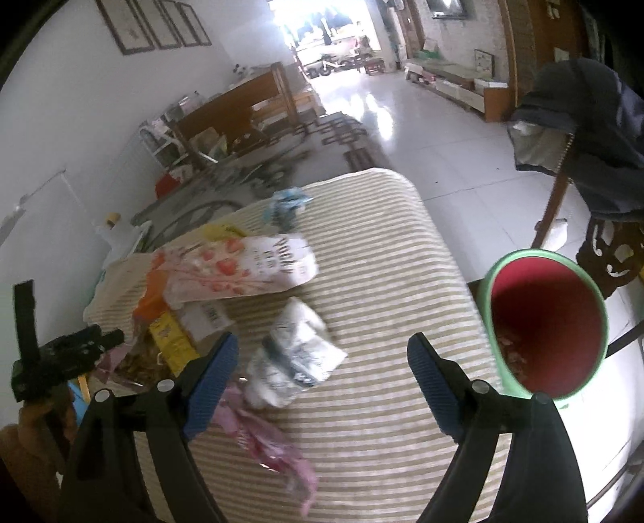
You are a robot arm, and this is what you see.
[request] Range to the crumpled white-and-grey bag at pixel [293, 354]? Roughly is fine. Write numbers in words.
[reply] One hundred ninety-five millimetres.
[request] What's the straight distance from the cushion at pixel [362, 402] over to the crumpled white-and-grey bag at pixel [293, 354]? Roughly is fine. Write numbers in words.
[reply] Seventy-six millimetres.
[request] the cushion at pixel [362, 402] further than 390 millimetres from cam
(Y/N)
[reply] N.
[request] Find the distance between point [214, 103] and the camera. Roughly is fine. Write numbers in words.
[reply] Five hundred eighty-seven millimetres.
[request] what is distance of point [392, 78] to the camera
Roughly is fine. Write numbers in words.
[reply] Three thousand seventy-seven millimetres.
[request] Of point [322, 139] and point [332, 158], is the latter farther from the camera? (Y/N)
[reply] N.
